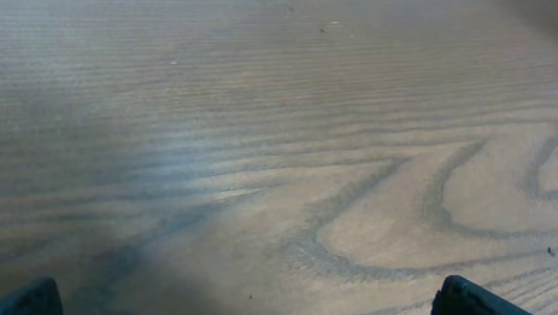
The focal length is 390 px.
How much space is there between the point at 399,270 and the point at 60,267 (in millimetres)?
181

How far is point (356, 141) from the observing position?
10.62 inches

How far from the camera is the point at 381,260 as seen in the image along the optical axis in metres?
0.233

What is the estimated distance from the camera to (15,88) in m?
0.197

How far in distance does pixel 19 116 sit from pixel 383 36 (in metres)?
0.278

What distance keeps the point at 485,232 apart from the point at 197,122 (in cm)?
20.4

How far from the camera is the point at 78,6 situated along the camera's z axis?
0.239m

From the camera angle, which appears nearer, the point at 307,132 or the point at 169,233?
the point at 169,233

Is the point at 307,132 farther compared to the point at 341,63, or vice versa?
the point at 341,63

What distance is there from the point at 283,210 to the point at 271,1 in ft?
0.572

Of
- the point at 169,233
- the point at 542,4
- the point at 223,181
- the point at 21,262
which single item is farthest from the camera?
the point at 542,4

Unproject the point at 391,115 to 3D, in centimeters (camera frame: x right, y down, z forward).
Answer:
(8.1, -3.1, 29.5)

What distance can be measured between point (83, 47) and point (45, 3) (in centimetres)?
4.2

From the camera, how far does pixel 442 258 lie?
25.0 centimetres

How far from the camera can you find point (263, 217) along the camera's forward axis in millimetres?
216

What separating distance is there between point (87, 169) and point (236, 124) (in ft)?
0.296

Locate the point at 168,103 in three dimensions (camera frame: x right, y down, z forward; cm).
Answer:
(-6.6, -3.2, 22.8)

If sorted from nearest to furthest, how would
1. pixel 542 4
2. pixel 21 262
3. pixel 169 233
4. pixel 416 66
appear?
1. pixel 21 262
2. pixel 169 233
3. pixel 416 66
4. pixel 542 4

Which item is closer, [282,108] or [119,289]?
[119,289]

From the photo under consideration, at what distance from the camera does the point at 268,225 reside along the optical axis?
215 mm

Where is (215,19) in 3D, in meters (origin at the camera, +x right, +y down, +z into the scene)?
(-0.046, -0.098, 0.276)

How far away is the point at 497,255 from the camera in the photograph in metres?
0.268

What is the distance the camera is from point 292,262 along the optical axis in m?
0.210
